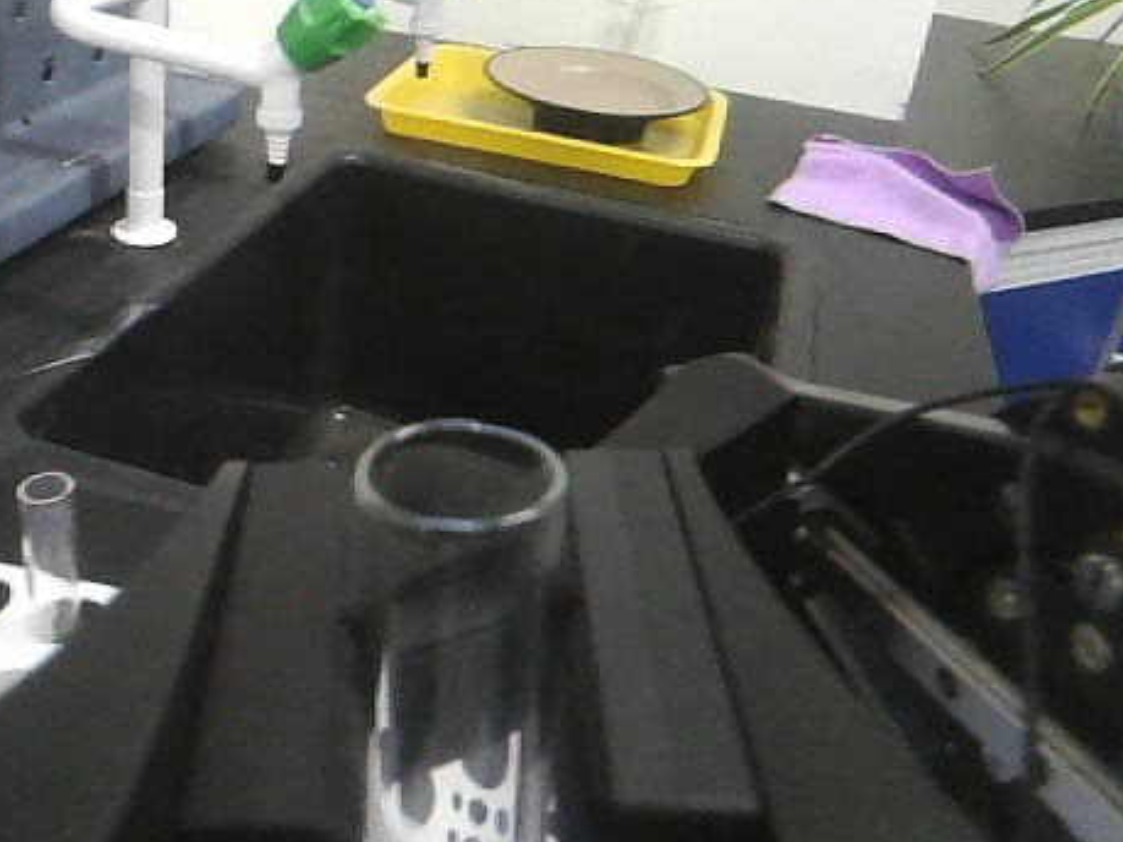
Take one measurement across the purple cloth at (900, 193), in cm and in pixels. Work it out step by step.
Physical size ≈ 20.4 cm
Edge pixels: (803, 152), (1012, 241)
Apparent size = sqrt((1012 - 803)^2 + (241 - 152)^2) = 227 px
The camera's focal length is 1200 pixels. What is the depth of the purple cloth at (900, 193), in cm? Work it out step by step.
Distance from the camera = focal length * physical size / apparent size = 1200 * 20.4 / 227 = 107.8 cm
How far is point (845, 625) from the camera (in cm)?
22.4
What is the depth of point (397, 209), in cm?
107.1
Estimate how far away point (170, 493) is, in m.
0.617
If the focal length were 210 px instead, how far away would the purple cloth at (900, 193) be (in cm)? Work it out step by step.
Distance from the camera = focal length * physical size / apparent size = 210 * 20.4 / 227 = 18.9 cm
